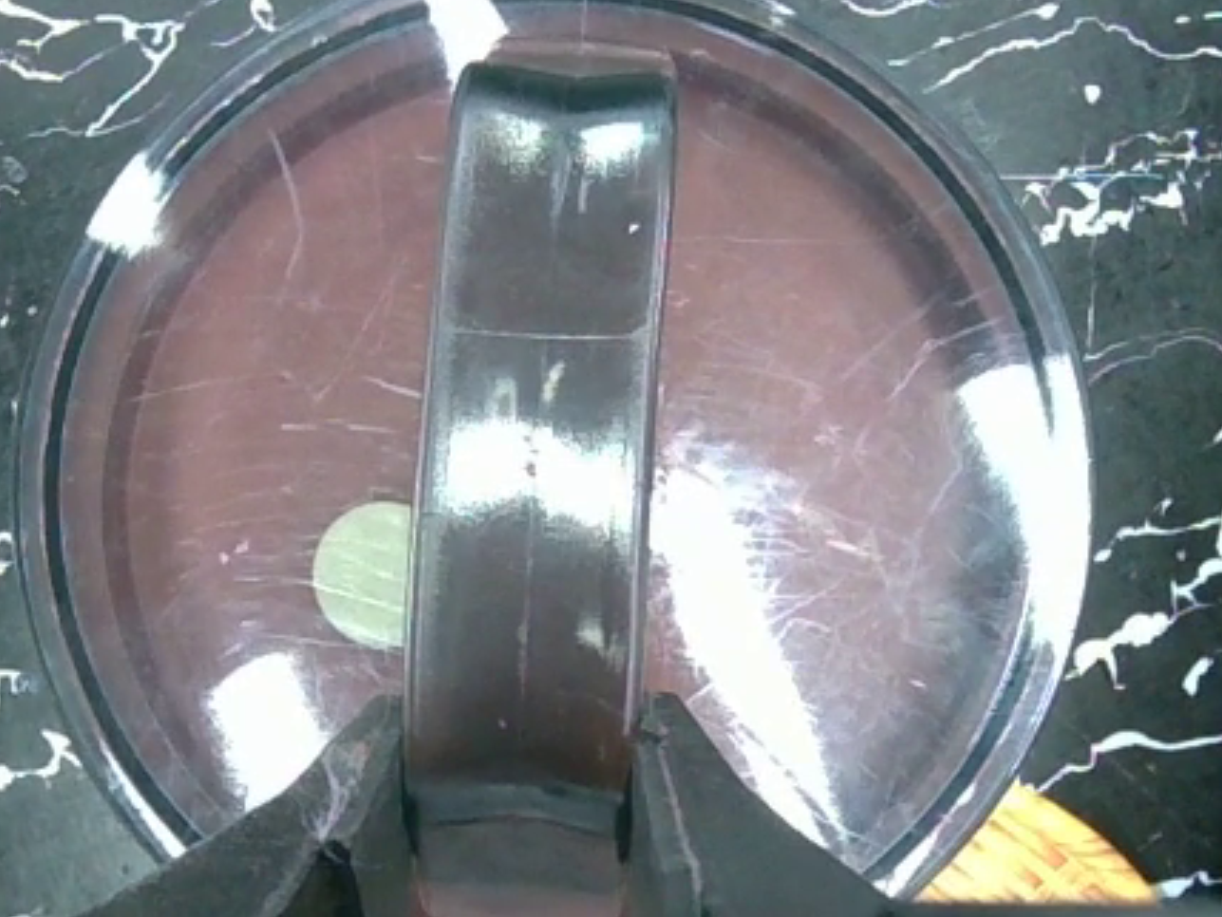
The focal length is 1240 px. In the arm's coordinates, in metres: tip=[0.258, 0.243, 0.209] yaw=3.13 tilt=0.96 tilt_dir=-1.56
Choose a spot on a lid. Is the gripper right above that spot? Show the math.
Lid: at (867, 522)
Where the gripper would land: (524, 717)
Error right in the picture ≈ 0.044 m
Error up in the picture ≈ 0.025 m
Picture right, in the arm's axes = (cos(yaw), sin(yaw)) = (cos(3.13), sin(3.13)) = (-1.000, 0.012)
Picture up, in the arm's axes = (-sin(yaw), cos(yaw)) = (-0.012, -1.000)
Move = error right × picture right + error up × picture up = 0.044 × (-1.000, 0.012) + 0.025 × (-0.012, -1.000) = (-0.044, -0.024) m
Target = tip + move = (0.258, 0.243) + (-0.044, -0.024) = (0.214, 0.219) m
Length of the move = √((-0.044)² + (-0.024)²) = 0.050 m
Lined up (within 0.02 m)? 0.050 ≥ 0.02, so no
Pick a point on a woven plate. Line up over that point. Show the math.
Woven plate: at (1035, 858)
Where the gripper would land: (524, 717)
Error right in the picture ≈ 0.123 m
Error up in the picture ≈ -0.043 m
Picture right, in the arm's axes = (cos(yaw), sin(yaw)) = (cos(3.13), sin(3.13)) = (-1.000, 0.012)
Picture up, in the arm's axes = (-sin(yaw), cos(yaw)) = (-0.012, -1.000)
Move = error right × picture right + error up × picture up = 0.123 × (-1.000, 0.012) + (-0.043) × (-0.012, -1.000) = (-0.122, 0.044) m
Target = tip + move = (0.258, 0.243) + (-0.122, 0.044) = (0.136, 0.287) m
Length of the move = √((-0.122)² + 0.044²) = 0.130 m
Lined up before the move (within 0.02 m)? 0.130 ≥ 0.02, so no
